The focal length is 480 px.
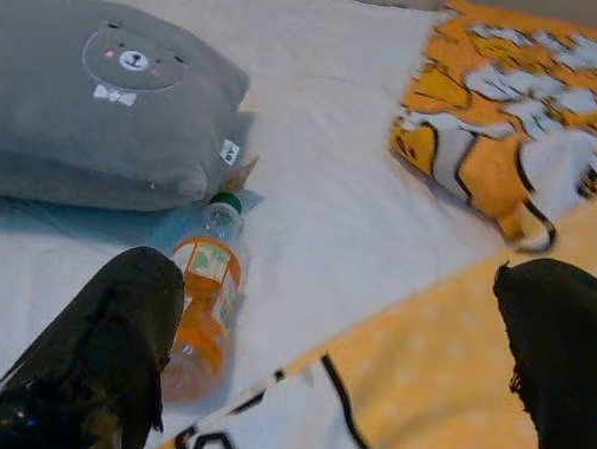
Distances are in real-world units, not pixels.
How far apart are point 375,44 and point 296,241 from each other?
57.7cm

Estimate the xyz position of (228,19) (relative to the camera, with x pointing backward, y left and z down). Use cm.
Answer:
(-90.0, 13.1, -38.0)

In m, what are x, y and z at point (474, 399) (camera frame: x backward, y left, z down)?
(-0.280, -0.104, 0.104)

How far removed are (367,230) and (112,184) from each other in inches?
8.53

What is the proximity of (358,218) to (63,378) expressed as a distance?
0.397 metres

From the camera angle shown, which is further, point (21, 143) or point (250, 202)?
point (250, 202)

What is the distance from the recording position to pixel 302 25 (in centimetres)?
91.5

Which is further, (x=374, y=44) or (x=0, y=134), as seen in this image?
(x=374, y=44)

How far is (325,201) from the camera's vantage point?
18.27 inches

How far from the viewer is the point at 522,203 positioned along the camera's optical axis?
0.412 meters

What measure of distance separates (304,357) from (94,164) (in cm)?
19.4

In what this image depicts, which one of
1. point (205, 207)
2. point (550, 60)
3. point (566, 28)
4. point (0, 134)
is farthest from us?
point (566, 28)

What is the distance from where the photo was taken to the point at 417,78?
28.39 inches

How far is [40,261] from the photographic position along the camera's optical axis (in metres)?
0.371

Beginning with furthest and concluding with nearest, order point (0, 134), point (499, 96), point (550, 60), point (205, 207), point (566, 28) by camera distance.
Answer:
point (566, 28) → point (550, 60) → point (499, 96) → point (205, 207) → point (0, 134)

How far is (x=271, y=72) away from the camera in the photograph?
2.336 feet

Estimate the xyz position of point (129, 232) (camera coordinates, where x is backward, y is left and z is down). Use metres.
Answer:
(-0.405, 0.142, 0.007)

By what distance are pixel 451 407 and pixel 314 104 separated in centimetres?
45.3

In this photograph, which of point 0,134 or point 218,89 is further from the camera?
point 218,89

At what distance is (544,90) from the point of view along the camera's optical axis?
0.725 metres

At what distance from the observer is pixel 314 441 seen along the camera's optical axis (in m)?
0.261

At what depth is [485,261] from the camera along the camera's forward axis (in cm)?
35.7

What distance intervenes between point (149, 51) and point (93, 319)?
0.357 meters
